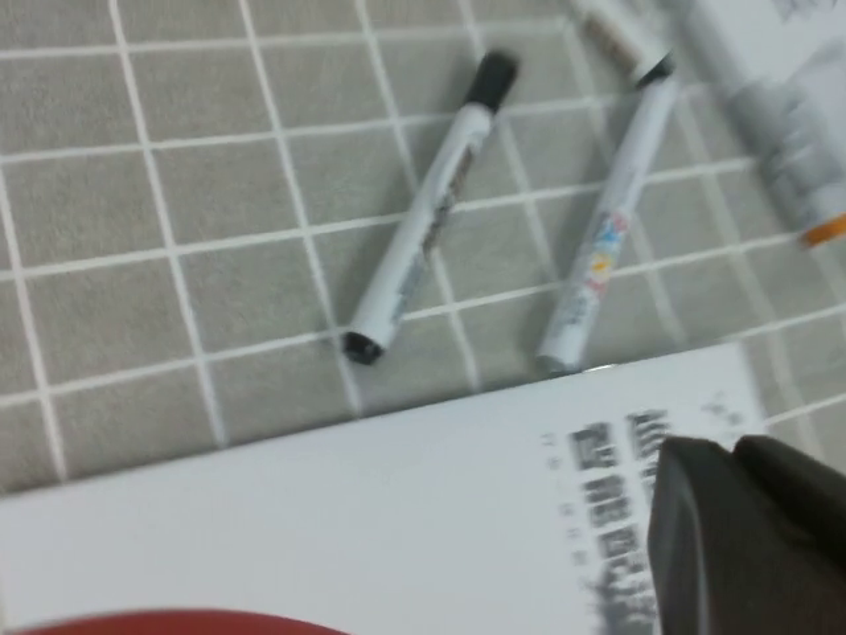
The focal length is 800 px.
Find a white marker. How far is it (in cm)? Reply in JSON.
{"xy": [386, 298], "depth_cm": 28.2}
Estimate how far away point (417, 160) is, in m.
0.32
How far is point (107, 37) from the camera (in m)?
0.29
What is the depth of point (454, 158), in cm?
30.7
